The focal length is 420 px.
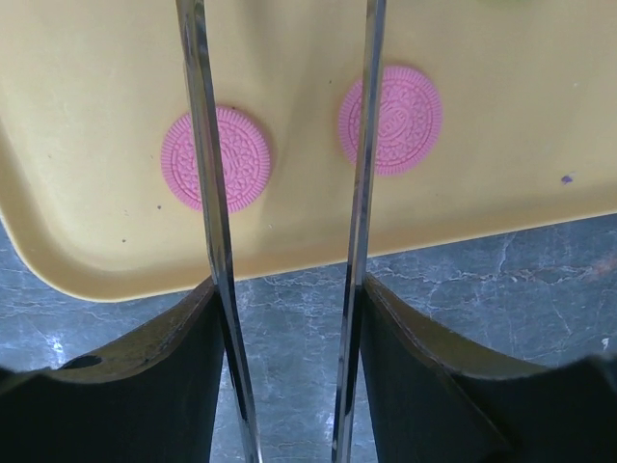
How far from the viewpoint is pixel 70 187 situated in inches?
6.66

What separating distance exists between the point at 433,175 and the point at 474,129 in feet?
0.08

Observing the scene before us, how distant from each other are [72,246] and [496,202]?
19.6cm

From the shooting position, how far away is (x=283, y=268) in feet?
0.61

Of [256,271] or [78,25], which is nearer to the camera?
[78,25]

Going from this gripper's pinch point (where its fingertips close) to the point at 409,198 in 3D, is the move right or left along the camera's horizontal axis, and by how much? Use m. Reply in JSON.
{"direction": "right", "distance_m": 0.052}

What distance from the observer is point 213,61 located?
15.7 cm

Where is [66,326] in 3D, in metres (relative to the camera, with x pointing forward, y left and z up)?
(0.199, 0.119, -0.047)

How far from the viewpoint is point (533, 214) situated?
201 millimetres

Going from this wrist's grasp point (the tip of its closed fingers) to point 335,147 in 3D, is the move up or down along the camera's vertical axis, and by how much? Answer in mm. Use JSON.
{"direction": "up", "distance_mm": 54}

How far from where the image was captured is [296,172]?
180 millimetres

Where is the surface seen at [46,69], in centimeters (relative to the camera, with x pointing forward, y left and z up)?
(15.0, 9.7, 6.0)

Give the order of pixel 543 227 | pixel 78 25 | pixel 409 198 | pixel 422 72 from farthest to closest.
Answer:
pixel 543 227, pixel 409 198, pixel 422 72, pixel 78 25

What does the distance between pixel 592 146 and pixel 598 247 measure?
0.06m

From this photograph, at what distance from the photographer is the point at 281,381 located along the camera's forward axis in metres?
0.23

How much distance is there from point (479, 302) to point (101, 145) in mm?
201

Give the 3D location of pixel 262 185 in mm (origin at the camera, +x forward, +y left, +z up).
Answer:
(175, 19, 19)

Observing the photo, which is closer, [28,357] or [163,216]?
[163,216]

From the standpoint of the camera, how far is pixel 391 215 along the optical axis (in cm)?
19.5

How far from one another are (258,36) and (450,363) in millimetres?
135

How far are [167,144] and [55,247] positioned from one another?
0.07 m

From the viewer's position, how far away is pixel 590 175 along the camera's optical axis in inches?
7.89

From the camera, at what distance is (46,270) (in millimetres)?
173

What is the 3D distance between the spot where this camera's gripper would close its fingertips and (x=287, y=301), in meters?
0.06

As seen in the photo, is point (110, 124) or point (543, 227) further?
point (543, 227)

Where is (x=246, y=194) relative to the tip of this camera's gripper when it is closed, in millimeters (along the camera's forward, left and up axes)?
(26, 20, 34)

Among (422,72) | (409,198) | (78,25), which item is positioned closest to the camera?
(78,25)
